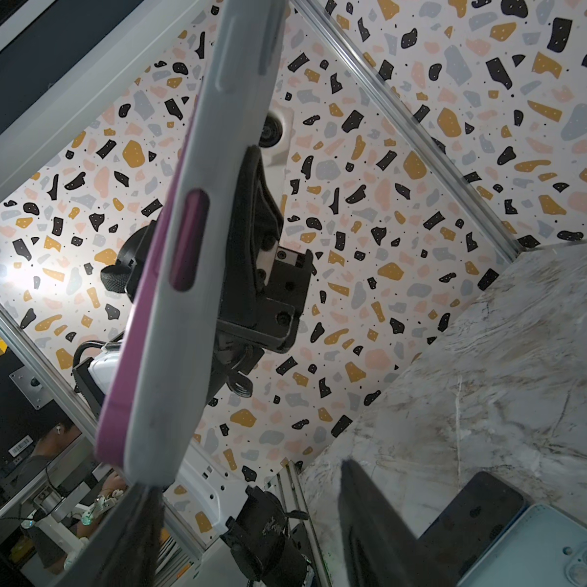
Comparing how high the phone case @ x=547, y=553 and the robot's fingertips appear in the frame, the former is lower.
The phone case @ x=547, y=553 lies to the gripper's right.
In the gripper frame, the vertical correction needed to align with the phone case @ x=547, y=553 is 25.5 centimeters down.
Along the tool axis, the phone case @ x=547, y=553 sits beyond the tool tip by 10.6 centimeters.
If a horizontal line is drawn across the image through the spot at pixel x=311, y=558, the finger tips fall above it.
